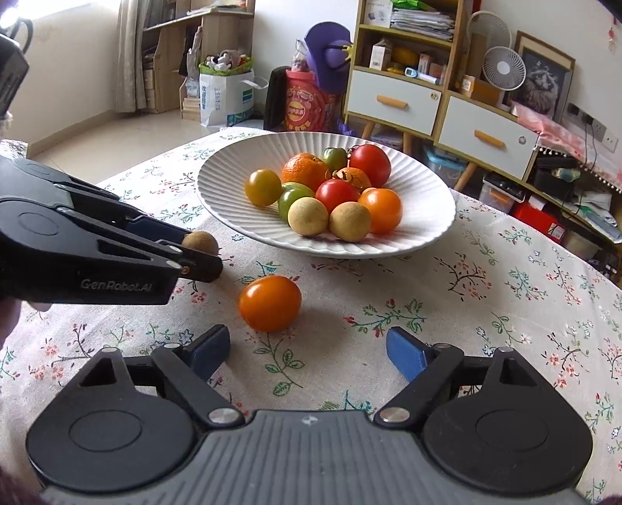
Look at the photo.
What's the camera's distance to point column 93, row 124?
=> 150.7 centimetres.
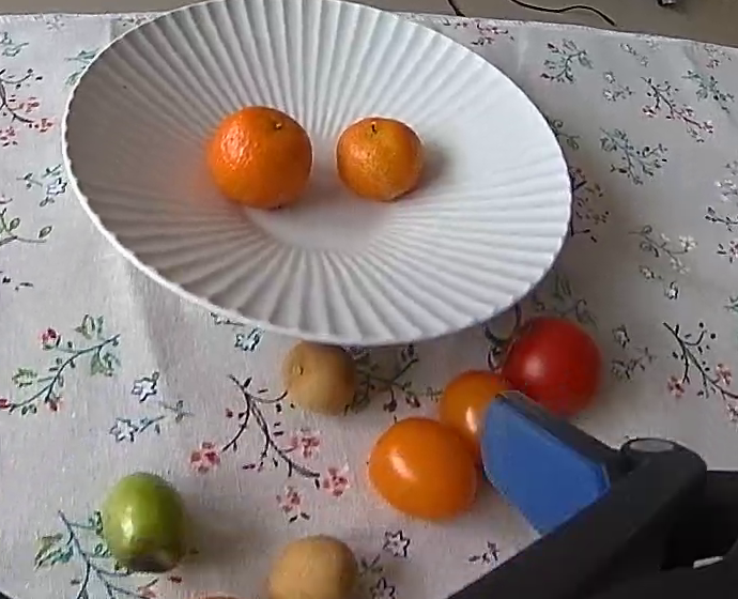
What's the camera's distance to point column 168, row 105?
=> 33.0 centimetres.
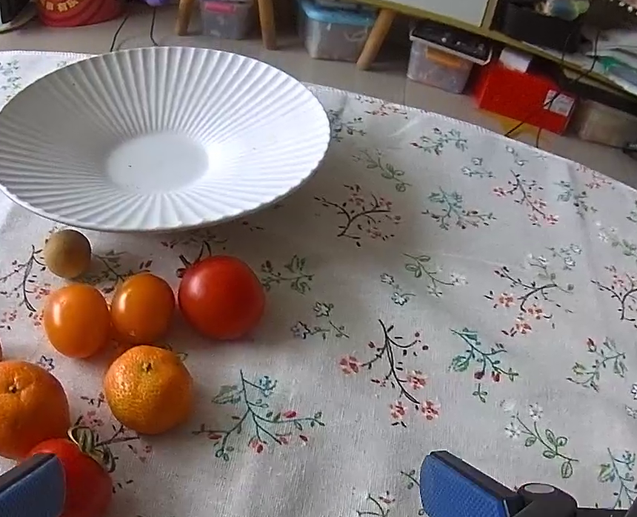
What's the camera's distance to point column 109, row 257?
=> 28.5 centimetres.
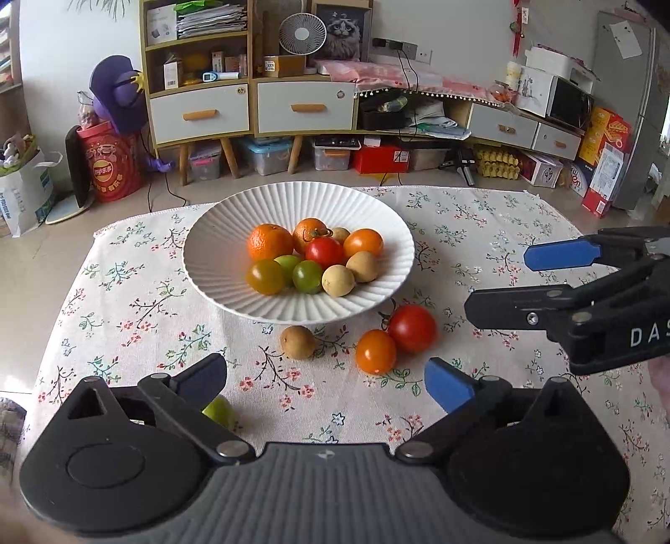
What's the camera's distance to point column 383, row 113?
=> 104.6 centimetres.
